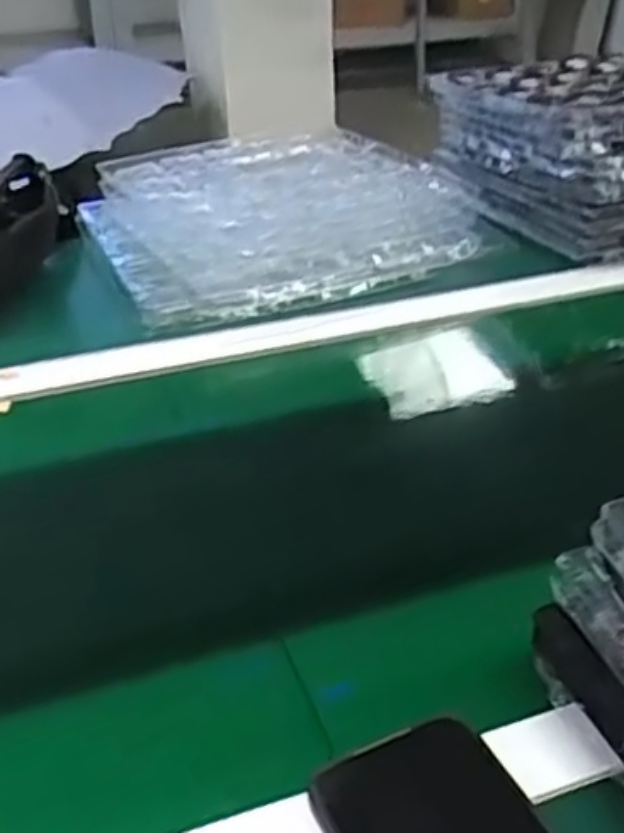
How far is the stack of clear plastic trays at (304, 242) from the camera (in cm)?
95.7
